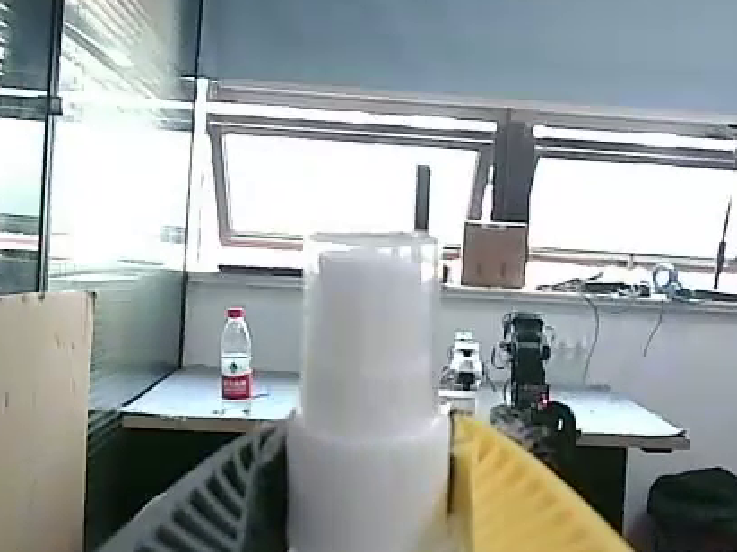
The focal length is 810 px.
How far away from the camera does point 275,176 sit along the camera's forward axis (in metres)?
1.902

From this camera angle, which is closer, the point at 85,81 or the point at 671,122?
the point at 85,81

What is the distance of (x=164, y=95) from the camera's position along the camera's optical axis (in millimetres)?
1571

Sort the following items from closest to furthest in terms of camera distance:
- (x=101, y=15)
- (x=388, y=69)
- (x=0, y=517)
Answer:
(x=0, y=517)
(x=101, y=15)
(x=388, y=69)

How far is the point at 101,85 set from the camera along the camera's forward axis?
1.286 meters

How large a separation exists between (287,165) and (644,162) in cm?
83.4

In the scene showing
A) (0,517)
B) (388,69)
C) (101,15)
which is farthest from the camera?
(388,69)

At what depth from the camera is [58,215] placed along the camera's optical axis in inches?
45.67

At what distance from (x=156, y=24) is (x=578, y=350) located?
3.898 ft

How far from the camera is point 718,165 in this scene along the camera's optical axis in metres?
1.857

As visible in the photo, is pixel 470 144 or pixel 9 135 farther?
pixel 470 144

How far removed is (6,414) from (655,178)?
1481 millimetres

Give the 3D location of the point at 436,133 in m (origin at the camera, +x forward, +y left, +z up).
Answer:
(1.870, -0.159, 0.331)

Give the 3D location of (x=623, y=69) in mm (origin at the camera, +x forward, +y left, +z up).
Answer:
(1804, -574, 467)

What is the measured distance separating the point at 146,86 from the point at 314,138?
49.5cm

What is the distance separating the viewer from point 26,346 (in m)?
1.001

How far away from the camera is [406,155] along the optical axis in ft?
6.161

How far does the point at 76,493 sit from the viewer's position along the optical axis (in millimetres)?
1122

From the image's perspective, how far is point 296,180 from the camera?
6.224 feet

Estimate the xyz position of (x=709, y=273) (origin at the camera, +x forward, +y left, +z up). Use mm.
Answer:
(1900, -808, 6)

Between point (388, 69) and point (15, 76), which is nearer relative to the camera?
point (15, 76)

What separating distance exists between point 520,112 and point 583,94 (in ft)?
0.472

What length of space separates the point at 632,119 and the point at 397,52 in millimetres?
558
